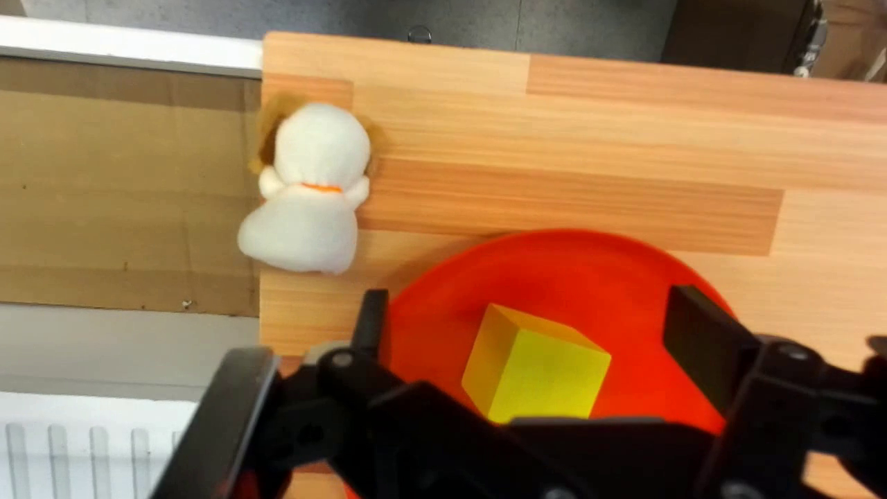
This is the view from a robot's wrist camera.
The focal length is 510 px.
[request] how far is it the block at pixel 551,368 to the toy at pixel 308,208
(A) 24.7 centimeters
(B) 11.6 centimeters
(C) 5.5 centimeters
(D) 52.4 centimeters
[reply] B
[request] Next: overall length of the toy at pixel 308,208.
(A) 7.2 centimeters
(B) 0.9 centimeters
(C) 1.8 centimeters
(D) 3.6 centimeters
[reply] A
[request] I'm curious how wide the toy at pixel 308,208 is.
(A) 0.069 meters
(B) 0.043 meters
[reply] B
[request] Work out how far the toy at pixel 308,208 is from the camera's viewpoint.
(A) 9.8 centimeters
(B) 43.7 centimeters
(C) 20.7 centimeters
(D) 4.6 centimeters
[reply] C
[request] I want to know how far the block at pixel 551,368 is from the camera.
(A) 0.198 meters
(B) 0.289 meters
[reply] A
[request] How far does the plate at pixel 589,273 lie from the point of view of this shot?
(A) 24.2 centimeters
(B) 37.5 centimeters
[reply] A
